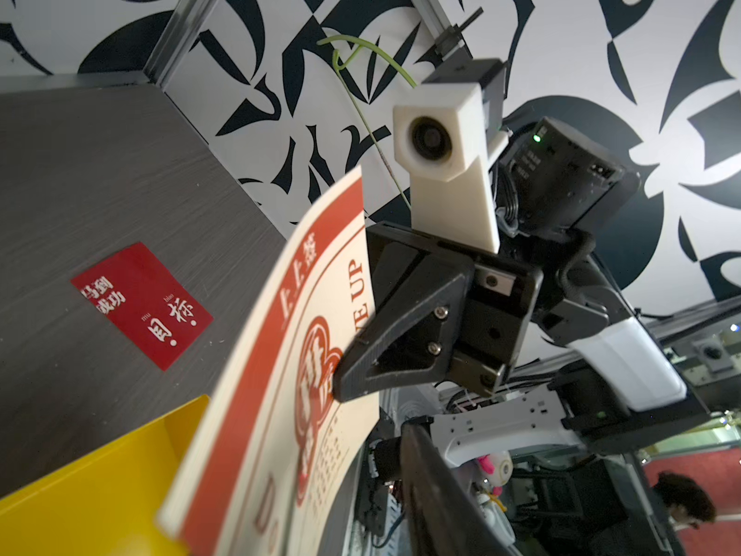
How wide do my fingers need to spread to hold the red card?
3.7 inches
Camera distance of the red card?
15.7 inches
